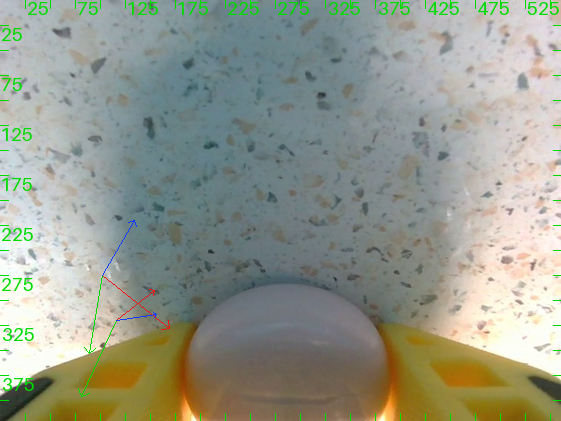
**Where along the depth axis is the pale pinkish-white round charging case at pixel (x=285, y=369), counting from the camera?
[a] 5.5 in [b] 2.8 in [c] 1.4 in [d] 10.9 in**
[b] 2.8 in

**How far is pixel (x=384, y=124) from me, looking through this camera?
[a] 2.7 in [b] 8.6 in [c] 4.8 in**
[a] 2.7 in

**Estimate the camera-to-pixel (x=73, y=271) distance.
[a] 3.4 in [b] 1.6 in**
[a] 3.4 in

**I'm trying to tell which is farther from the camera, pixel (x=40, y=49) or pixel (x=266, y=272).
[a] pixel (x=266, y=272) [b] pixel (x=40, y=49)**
[a] pixel (x=266, y=272)

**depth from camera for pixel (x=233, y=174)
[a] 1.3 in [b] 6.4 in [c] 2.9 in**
[c] 2.9 in

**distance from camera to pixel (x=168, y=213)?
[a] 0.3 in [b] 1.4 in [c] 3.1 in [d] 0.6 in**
[c] 3.1 in

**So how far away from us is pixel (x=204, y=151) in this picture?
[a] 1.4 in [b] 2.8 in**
[b] 2.8 in

